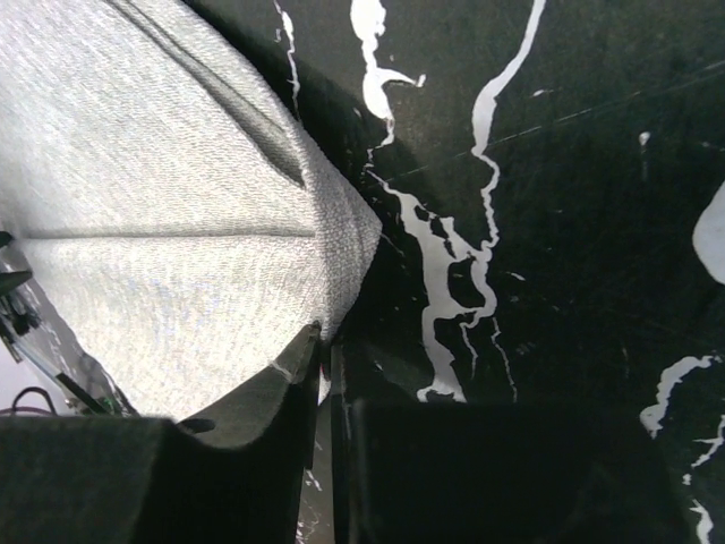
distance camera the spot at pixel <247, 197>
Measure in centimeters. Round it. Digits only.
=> 15
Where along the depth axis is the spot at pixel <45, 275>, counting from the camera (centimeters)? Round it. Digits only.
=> 31
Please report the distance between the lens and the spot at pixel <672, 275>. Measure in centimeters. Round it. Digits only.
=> 9
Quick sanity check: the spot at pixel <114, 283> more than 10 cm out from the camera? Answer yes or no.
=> yes
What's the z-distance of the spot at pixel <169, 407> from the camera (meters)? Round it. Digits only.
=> 0.28
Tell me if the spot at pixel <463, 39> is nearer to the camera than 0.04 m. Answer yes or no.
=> no
